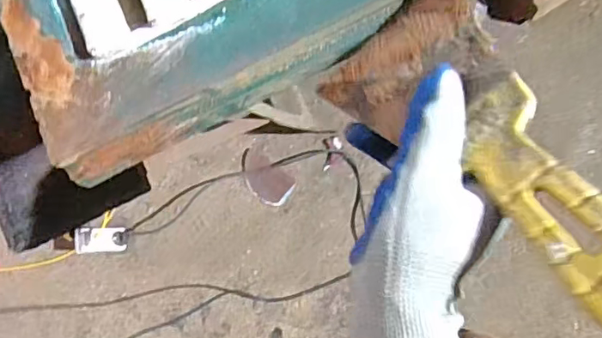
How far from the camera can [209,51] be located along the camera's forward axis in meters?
0.320

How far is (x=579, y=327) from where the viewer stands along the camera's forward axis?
3.583ft

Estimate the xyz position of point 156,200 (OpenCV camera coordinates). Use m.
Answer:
(-0.321, 0.070, 1.210)

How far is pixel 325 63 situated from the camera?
1.104ft

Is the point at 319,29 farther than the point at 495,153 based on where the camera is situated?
Yes

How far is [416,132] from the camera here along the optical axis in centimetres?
26.2

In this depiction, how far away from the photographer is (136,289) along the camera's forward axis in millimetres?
1193

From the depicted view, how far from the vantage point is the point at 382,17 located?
32.8 cm

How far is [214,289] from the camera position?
118.1 centimetres

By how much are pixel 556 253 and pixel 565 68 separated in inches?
40.18

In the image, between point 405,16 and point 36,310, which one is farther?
point 36,310

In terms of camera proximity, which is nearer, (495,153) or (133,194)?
(495,153)

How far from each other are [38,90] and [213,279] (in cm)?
90.1

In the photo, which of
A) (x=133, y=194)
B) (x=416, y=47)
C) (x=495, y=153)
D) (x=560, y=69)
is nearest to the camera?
(x=495, y=153)

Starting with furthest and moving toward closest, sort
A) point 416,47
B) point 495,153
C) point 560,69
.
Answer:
point 560,69, point 416,47, point 495,153

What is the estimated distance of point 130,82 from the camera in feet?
1.060

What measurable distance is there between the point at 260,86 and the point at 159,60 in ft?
0.204

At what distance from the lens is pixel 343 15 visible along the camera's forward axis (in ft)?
1.045

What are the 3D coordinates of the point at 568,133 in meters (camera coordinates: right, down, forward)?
(0.520, -0.069, 1.120)

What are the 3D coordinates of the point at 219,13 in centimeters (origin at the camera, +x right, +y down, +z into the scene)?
(-4.8, -9.2, 32.4)

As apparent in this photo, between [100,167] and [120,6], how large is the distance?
102mm

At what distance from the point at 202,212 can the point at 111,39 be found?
0.888 m

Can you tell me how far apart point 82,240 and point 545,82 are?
39.09 inches
